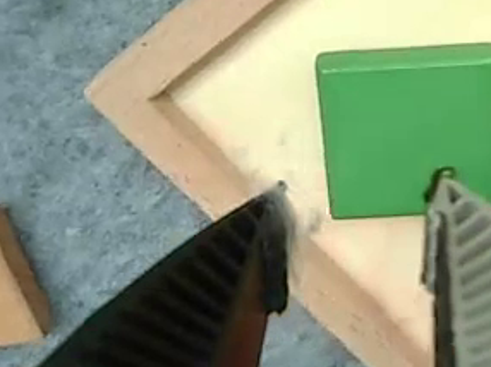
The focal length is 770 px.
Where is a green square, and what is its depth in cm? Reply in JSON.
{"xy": [406, 114], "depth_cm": 15.1}
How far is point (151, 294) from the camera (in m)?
0.101
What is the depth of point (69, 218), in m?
0.177
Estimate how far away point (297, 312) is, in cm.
18.7
